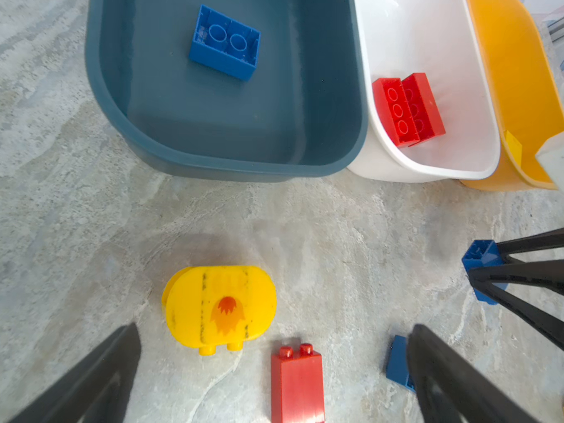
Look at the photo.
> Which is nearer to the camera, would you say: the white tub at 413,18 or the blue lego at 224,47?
The blue lego.
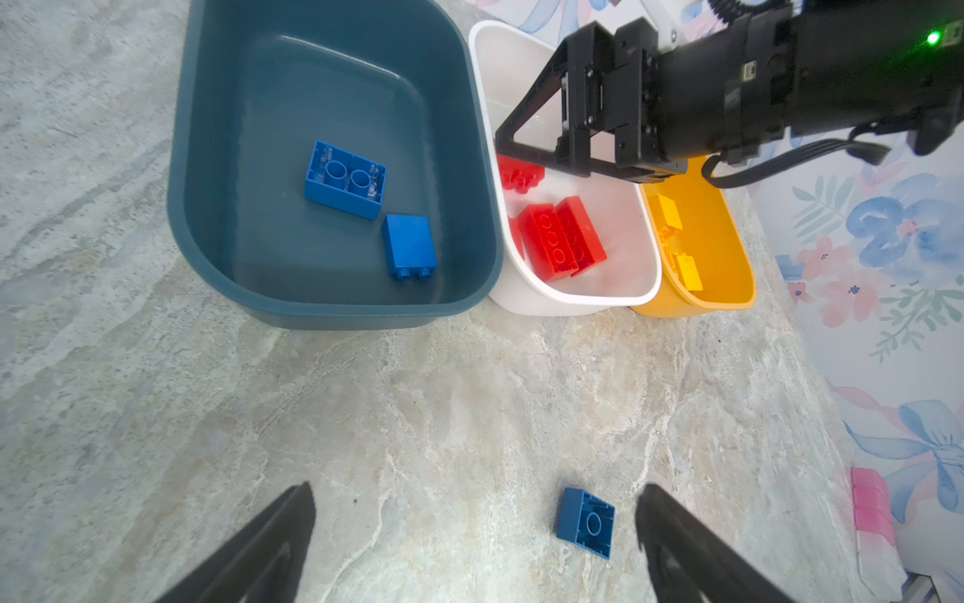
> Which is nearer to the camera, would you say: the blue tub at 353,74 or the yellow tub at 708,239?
The blue tub.
